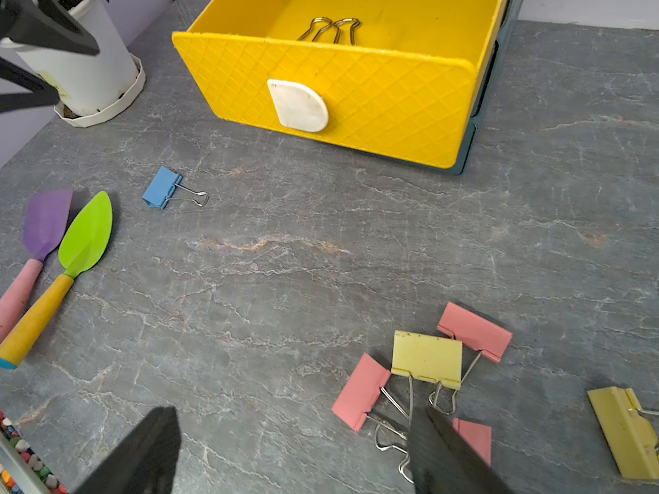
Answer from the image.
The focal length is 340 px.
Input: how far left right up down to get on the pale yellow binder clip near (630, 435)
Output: right: 8.8 inches / down: 4.9 inches
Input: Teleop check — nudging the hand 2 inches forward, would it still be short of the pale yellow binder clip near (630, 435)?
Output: yes
